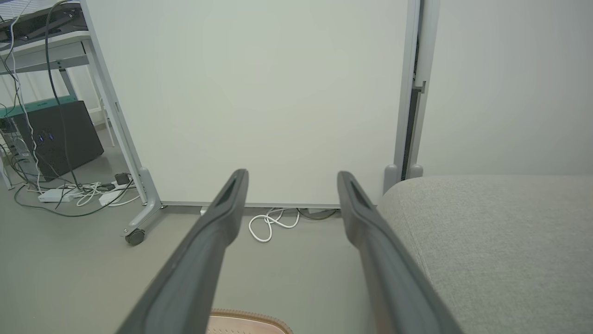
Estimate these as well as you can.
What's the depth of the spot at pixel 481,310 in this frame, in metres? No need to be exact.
0.21 metres.
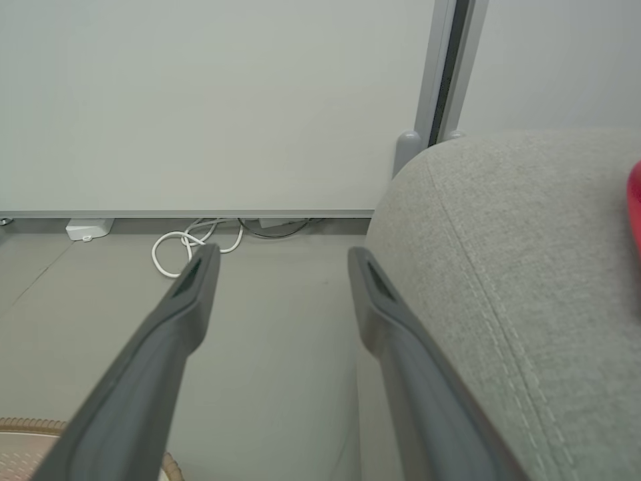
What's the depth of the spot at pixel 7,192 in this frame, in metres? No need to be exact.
0.65 metres.
